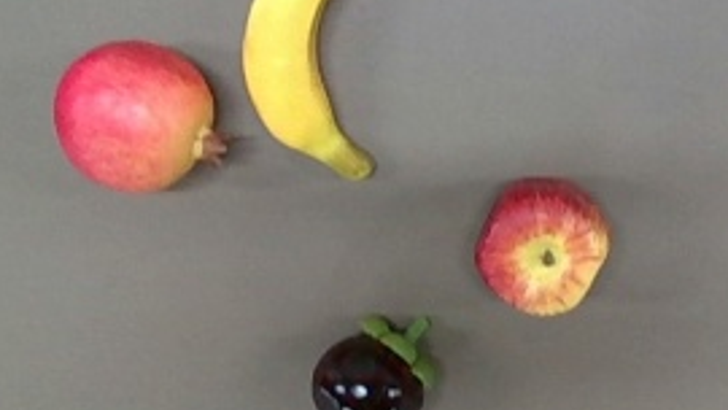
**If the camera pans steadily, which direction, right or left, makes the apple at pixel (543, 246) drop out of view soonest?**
Left

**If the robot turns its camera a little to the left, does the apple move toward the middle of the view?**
No

